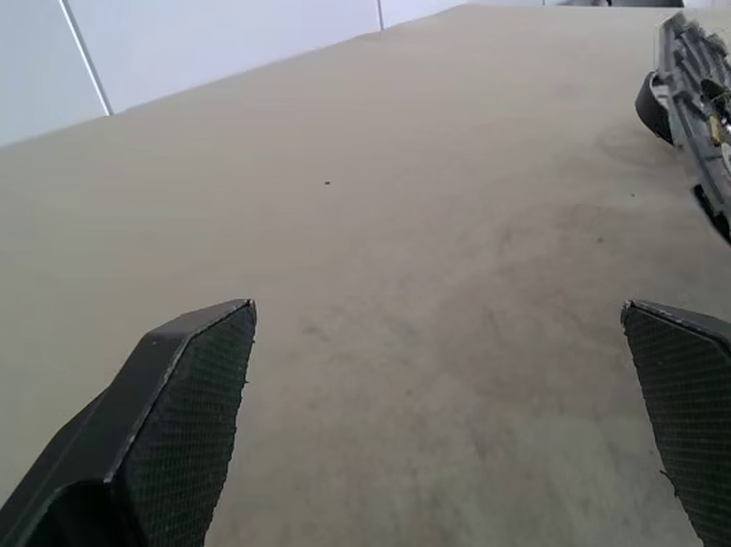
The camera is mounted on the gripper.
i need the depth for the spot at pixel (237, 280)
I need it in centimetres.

Roughly 24.9 cm.

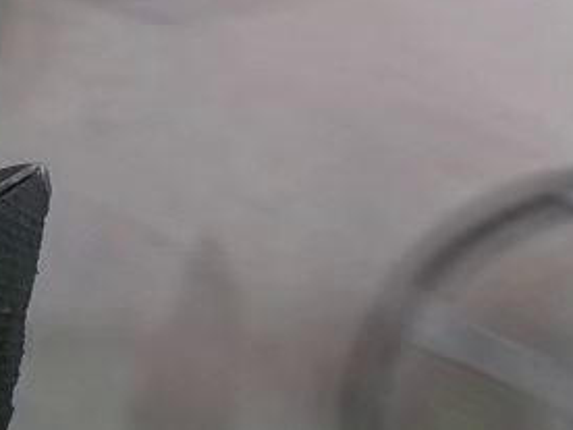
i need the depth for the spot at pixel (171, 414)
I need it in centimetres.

Roughly 14.7 cm.

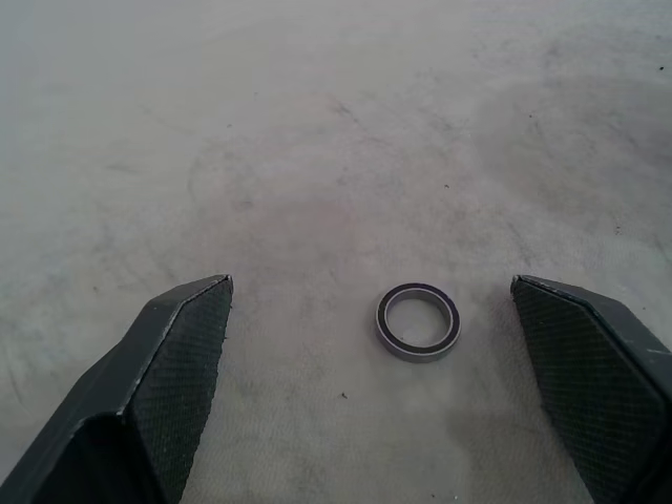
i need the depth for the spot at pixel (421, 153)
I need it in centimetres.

Roughly 13.7 cm.

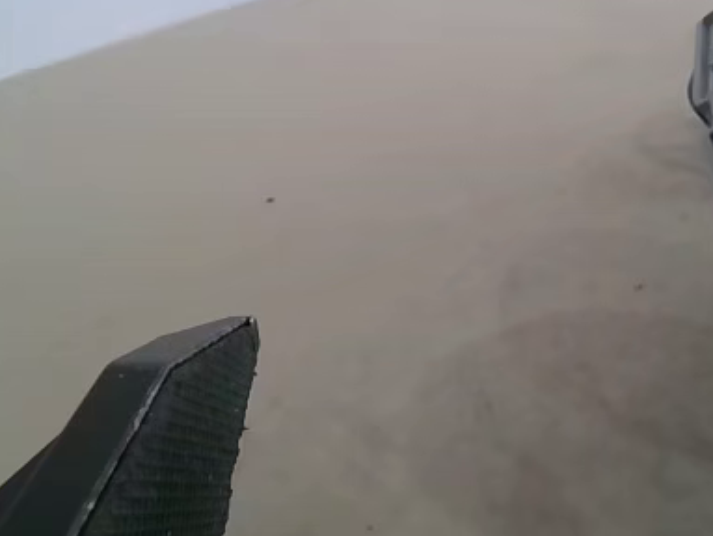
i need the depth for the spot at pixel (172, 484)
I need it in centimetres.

Roughly 7.7 cm.

